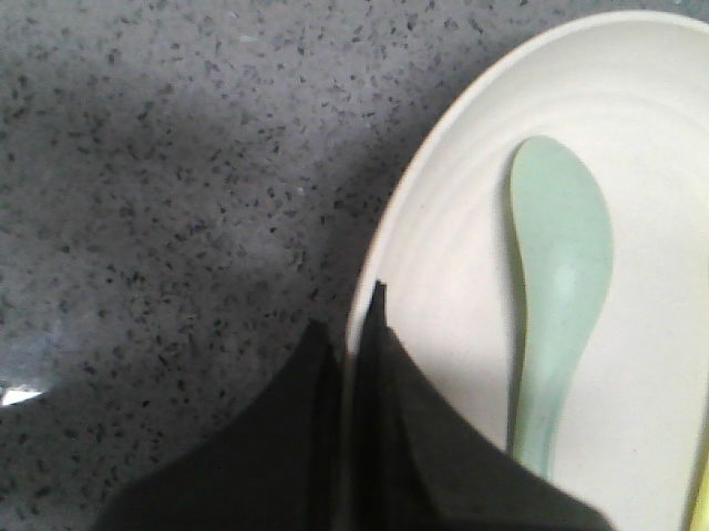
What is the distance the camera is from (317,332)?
117 mm

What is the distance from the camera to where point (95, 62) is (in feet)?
0.47

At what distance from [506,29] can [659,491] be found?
6.58 inches

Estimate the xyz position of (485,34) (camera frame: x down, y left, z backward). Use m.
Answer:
(-0.069, -0.043, -0.182)

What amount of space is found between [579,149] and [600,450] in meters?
0.10

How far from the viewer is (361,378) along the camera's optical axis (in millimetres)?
112

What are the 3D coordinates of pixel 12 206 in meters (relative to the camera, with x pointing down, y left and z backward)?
(-0.008, 0.083, -0.132)

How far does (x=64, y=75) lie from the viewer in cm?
13.9

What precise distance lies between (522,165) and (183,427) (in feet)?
0.41

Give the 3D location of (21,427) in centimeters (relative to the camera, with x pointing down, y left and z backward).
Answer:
(4.4, 7.8, -12.7)

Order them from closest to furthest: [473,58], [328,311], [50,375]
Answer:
[50,375] < [328,311] < [473,58]

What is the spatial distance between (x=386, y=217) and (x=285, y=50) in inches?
2.67

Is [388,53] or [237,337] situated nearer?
[237,337]

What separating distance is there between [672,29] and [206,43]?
0.13 m

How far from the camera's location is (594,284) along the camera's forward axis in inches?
7.10

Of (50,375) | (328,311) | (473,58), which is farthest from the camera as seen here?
(473,58)

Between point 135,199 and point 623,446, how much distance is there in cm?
17.4

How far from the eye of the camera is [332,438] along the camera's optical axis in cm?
10.5

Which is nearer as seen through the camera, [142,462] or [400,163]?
[142,462]

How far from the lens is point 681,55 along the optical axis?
170 millimetres

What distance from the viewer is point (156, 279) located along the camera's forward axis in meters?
0.14

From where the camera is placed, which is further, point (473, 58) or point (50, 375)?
point (473, 58)

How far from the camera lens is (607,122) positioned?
18.4cm
